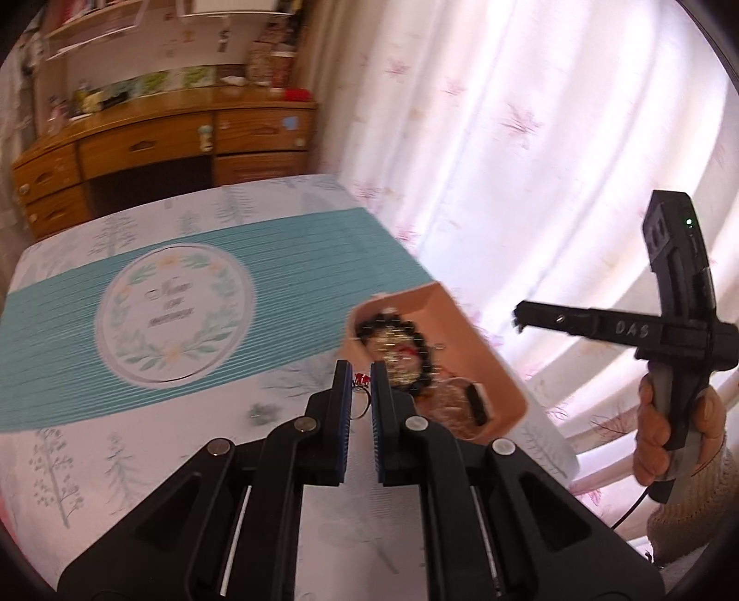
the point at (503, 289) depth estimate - 0.455 m
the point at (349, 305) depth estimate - 0.329 m
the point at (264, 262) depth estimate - 0.343 m
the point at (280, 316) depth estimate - 0.296 m
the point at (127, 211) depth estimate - 0.347 m
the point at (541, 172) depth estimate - 0.328 m
